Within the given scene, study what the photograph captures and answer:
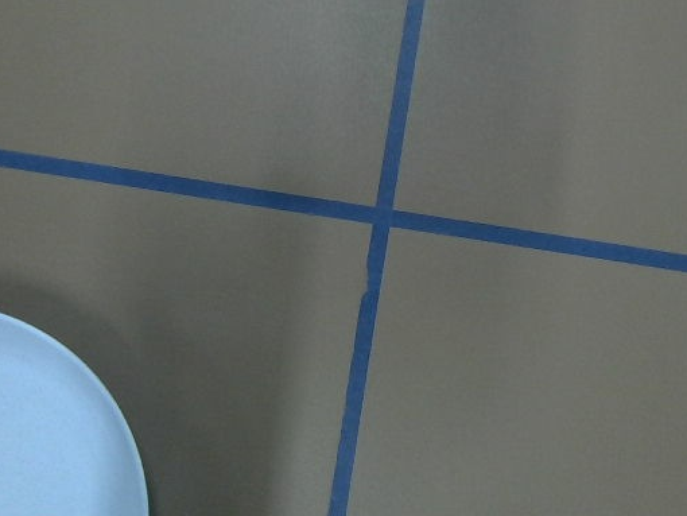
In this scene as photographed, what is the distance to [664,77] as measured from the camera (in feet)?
1.183

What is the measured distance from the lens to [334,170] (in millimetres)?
358

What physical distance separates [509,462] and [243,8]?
0.303 m

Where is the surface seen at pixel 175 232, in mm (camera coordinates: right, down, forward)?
(-95, -15, 357)

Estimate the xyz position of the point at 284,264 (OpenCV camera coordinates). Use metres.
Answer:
(-0.033, 0.004, 0.356)

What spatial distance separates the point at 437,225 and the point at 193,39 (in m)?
0.179

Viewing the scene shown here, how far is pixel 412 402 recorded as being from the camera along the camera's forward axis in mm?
353

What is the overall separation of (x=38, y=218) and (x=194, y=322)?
0.107m

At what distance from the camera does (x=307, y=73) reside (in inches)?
14.21

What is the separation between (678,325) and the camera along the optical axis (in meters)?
0.355

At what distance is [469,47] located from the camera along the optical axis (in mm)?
361

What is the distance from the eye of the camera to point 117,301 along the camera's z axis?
1.167ft

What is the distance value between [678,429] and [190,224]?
300mm

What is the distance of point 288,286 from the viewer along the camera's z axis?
0.356 m

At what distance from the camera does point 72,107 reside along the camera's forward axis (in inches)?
14.18

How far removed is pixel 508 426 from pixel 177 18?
30.3 centimetres

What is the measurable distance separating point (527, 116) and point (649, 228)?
0.096 m

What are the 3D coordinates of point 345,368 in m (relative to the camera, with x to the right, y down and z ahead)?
(0.001, 0.062, 0.354)
